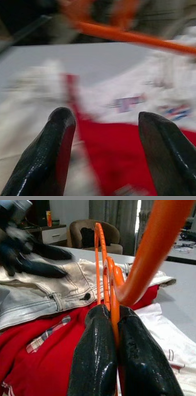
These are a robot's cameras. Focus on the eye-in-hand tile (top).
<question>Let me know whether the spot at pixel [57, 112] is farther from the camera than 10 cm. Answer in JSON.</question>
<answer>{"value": false}</answer>
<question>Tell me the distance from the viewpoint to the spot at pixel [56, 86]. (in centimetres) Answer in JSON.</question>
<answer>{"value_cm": 28.8}</answer>
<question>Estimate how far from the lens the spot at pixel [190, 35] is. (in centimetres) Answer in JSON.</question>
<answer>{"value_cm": 35.3}</answer>
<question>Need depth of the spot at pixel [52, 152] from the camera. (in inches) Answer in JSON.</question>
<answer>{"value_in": 2.4}</answer>
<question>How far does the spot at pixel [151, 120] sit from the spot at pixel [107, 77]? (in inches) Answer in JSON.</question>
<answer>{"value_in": 11.7}</answer>
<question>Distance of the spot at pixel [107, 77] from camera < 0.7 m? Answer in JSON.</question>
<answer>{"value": true}</answer>
